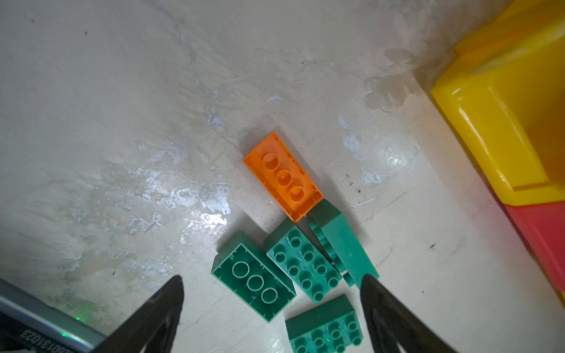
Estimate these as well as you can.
Query: If y grows downward from the top of the photo, does the orange lego at column 271, row 162 have a bigger y than the green brick at column 289, row 248?
Result: no
Query: Which of the orange lego at column 271, row 162 or the green brick at column 289, row 248 leaves more empty space between itself and the bottom of the image?
Result: the orange lego
